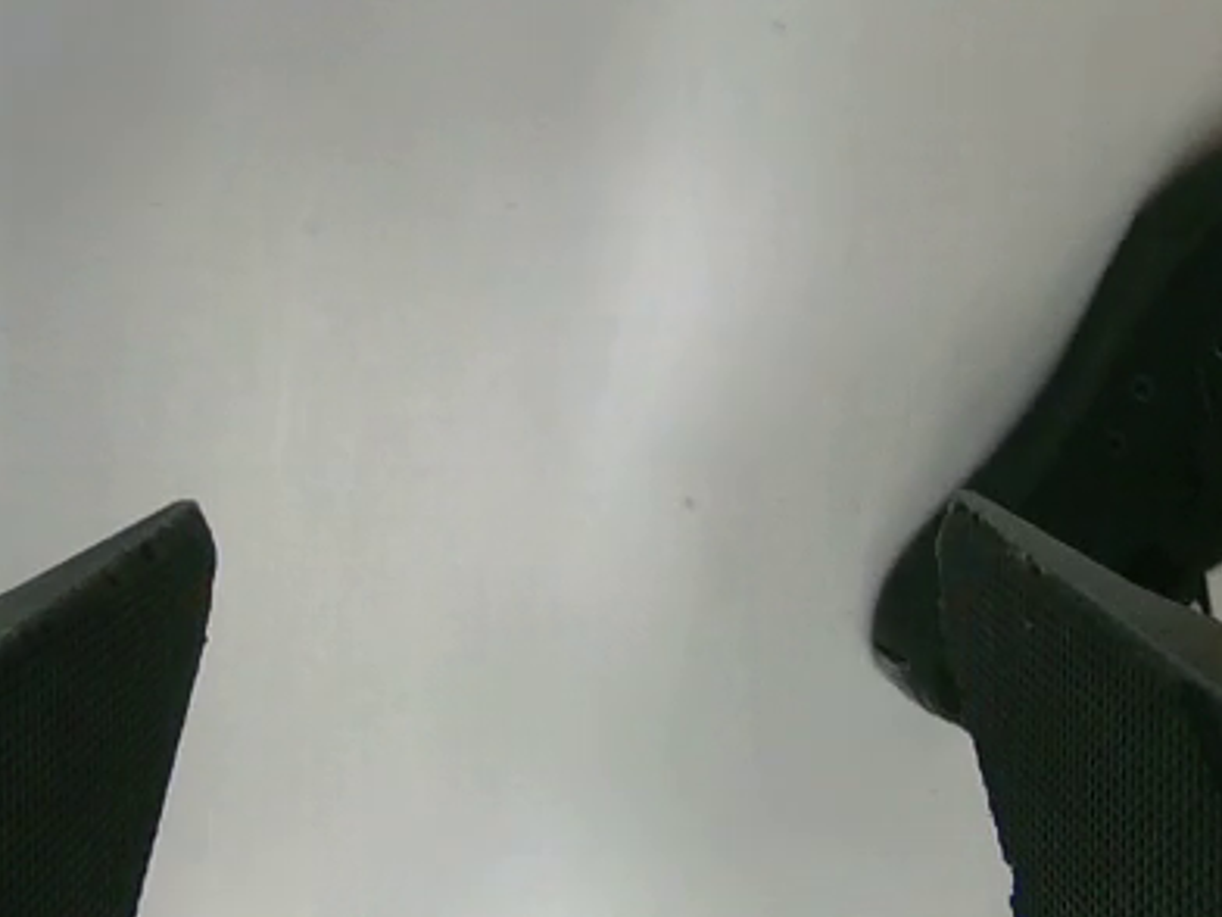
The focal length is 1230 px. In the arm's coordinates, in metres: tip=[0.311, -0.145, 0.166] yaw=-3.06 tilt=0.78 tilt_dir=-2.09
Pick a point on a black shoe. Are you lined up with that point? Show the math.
Black shoe: pixel (1139, 460)
Where the gripper would land if lowered vertically: (242, 297)
Offset right in the image ~ 0.268 m
Offset up in the image ~ -0.073 m
Image right, in the arm's axes = (cos(yaw), sin(yaw)) = (cos(-3.06), sin(-3.06)) = (-0.997, -0.082)
Image up, in the arm's axes = (-sin(yaw), cos(yaw)) = (0.082, -0.997)
Move = offset right * image right + offset up * image up = 0.268 * (-0.997, -0.082) + (-0.073) * (0.082, -0.997) = (-0.273, 0.051) m
New position = tip + move = (0.311, -0.145) + (-0.273, 0.051) = (0.038, -0.094) m
Distance to move = sqrt((-0.273)**2 + 0.051**2) = 0.278 m
Lined up (within 0.02 m)? 0.278 >= 0.02, so no
